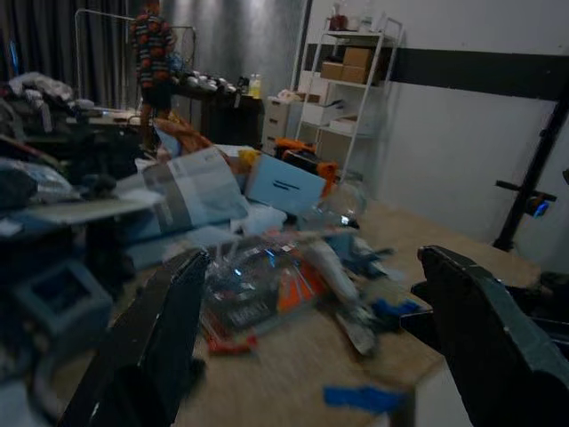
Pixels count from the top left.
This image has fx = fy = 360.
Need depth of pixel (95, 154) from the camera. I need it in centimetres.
51.3 cm
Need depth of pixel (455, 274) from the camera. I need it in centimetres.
9.1 cm
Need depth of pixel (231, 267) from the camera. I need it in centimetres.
35.4 cm
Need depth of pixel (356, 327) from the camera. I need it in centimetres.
32.5 cm
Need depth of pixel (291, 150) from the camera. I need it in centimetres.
69.5 cm
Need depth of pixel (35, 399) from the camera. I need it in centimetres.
21.4 cm
